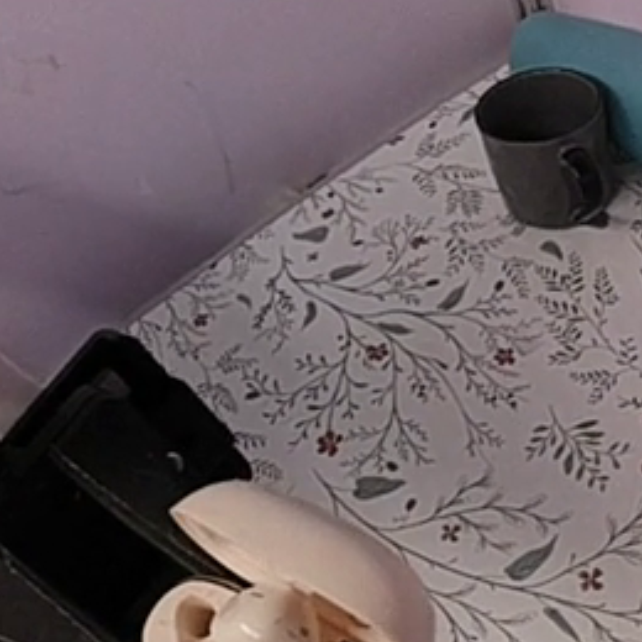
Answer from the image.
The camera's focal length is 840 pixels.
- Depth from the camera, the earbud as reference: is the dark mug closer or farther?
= farther
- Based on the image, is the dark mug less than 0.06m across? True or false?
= false
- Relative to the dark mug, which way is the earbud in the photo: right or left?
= left
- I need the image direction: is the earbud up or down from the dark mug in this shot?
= down
